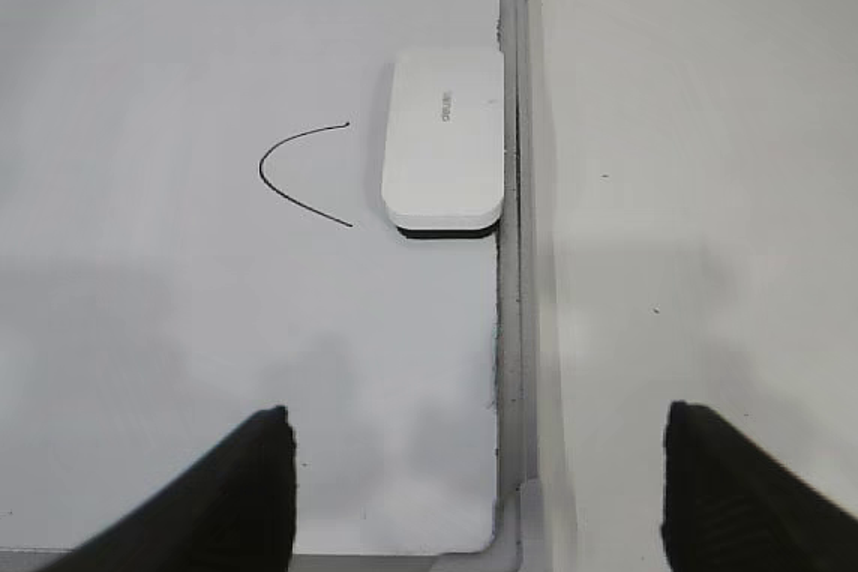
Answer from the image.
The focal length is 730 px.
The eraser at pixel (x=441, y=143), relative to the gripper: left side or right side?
left
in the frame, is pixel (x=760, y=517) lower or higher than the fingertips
lower
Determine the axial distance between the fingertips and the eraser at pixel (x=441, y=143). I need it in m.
0.284 m
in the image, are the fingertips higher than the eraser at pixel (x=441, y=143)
no
